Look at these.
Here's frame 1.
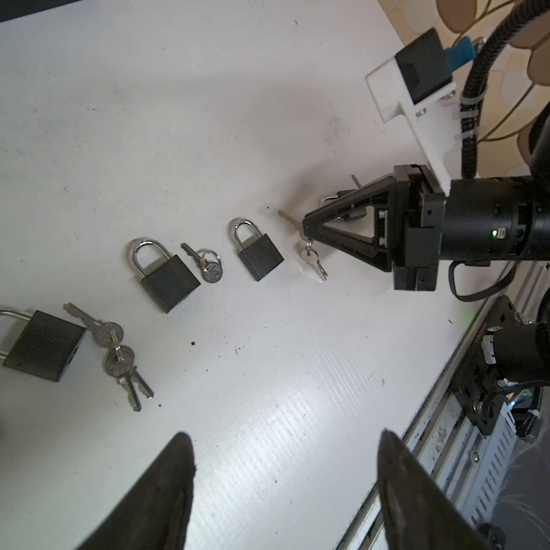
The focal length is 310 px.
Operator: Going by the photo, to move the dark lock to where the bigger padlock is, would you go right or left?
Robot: right
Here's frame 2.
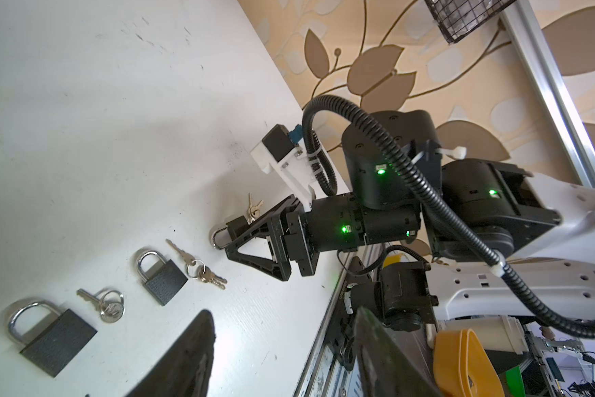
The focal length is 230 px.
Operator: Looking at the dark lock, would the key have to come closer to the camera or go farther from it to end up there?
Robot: closer
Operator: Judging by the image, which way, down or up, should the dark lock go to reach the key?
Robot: up
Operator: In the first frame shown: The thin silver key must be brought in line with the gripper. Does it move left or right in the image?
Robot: left
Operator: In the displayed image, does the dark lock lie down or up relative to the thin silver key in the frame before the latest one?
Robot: down
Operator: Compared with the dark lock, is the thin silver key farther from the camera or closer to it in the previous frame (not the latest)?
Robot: farther
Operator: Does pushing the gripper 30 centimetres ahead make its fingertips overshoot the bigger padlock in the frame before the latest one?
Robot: Yes
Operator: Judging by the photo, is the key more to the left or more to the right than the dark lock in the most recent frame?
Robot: right
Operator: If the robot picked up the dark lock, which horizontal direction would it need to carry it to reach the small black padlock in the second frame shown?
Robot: right
